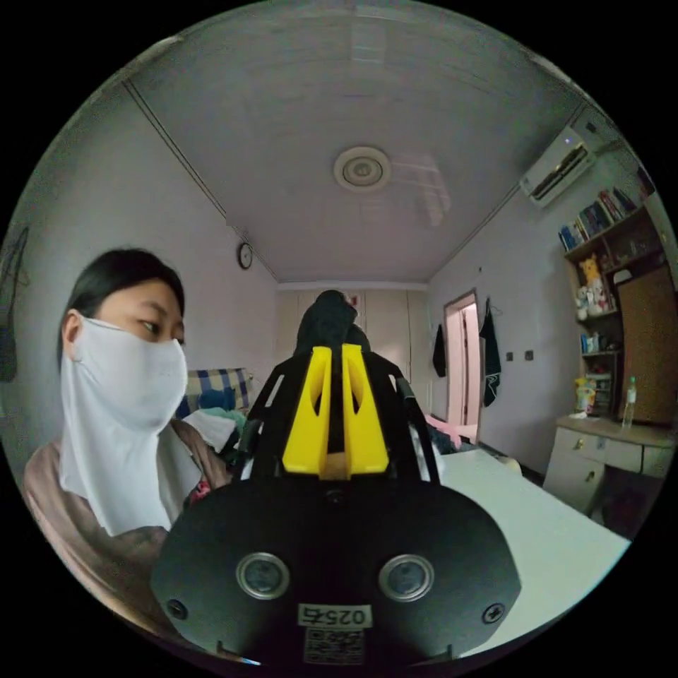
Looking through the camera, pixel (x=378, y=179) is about 5.2 feet away.
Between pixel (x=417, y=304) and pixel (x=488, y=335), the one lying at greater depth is pixel (x=417, y=304).
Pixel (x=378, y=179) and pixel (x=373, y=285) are 7.9 feet apart.
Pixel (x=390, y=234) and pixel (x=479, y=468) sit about 9.2 feet from each other.
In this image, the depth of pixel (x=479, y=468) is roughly 1.9 feet.
